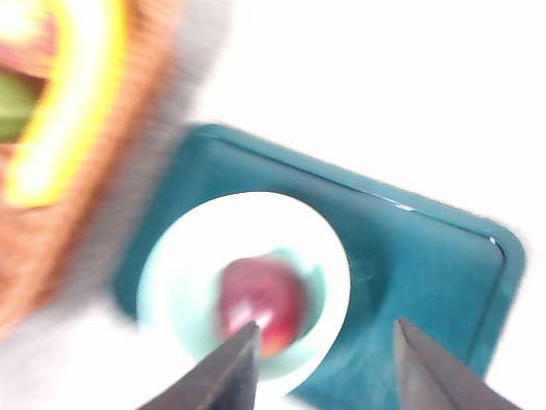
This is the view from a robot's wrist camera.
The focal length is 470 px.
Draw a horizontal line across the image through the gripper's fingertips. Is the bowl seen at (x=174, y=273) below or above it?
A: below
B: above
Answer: B
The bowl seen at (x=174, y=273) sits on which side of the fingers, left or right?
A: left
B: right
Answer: A
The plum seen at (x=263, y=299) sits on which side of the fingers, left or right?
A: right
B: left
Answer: B
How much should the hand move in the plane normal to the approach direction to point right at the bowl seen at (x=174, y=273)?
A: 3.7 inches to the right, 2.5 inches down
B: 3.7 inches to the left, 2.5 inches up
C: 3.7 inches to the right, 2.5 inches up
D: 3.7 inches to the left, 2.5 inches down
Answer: D
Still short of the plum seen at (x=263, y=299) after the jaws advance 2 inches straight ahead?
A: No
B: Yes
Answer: B
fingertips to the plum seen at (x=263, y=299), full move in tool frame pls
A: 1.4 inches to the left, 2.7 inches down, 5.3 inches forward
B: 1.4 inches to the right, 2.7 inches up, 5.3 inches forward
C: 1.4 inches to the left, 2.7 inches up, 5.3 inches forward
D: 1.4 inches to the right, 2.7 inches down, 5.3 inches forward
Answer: A
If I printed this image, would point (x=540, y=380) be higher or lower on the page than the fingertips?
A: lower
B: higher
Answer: A
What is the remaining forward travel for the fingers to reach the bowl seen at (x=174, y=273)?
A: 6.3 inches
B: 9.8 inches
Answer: A
